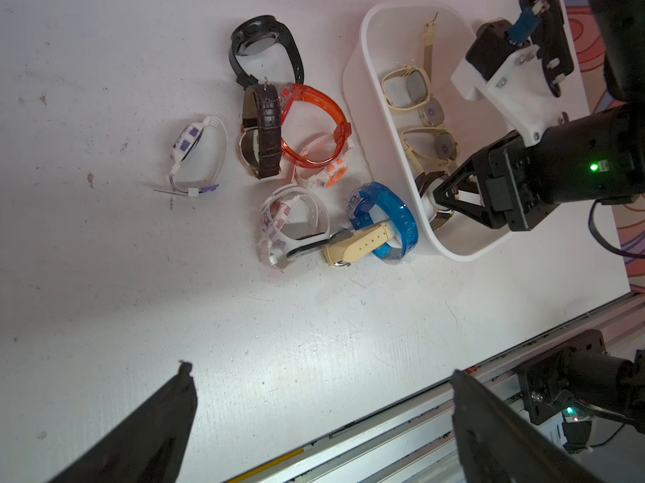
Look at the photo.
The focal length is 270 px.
(1) Going by depth from the camera, is the point at x=639, y=259 the nearer one relative to the point at x=152, y=428? (yes/no)
Solution: no
(2) How far apart, point to point, are the point at x=639, y=259 and the point at x=144, y=75? I need it in centimetres. No need to be exact.
Solution: 83 cm
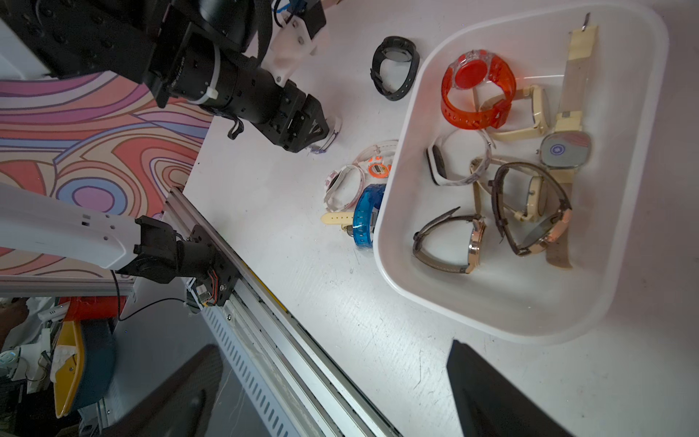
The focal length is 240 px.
(3) Going by depth from the camera, is the point at x=439, y=316 the nearer one relative to the point at x=140, y=377? (yes/no)
Solution: yes
(4) How far apart, point to point, are the point at x=590, y=18 and the point at x=439, y=316? I need it in centimetres. No need to be exact.
Solution: 26 cm
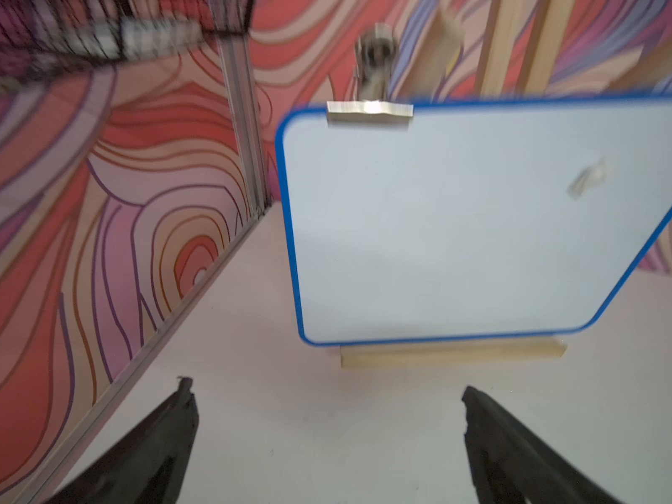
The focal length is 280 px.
(5) Going by depth from the camera, is the point at x=463, y=119 the nearer one relative to the point at x=325, y=297? (yes/no)
Solution: yes
(6) How far apart, point to point, are the point at x=601, y=350 and the point at x=620, y=277? I need it in centimetres. No need to be exact.
Solution: 12 cm
